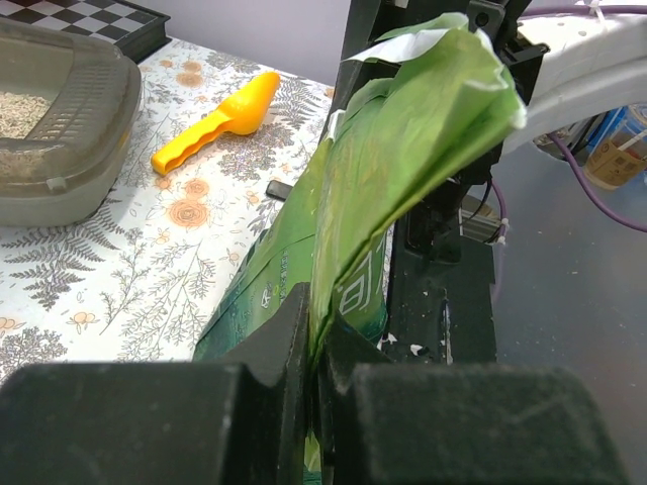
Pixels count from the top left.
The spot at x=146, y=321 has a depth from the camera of 35.3 centimeters.
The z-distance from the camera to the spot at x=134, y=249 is 39.8 centimeters.
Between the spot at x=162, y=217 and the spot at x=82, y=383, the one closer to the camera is the spot at x=82, y=383.
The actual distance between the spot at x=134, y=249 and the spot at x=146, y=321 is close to 8.4 centimeters.
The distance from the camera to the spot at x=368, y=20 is 25.7 centimeters.
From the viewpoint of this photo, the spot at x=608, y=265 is 54.4 centimeters away.
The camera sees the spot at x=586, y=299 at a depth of 49.2 centimeters.
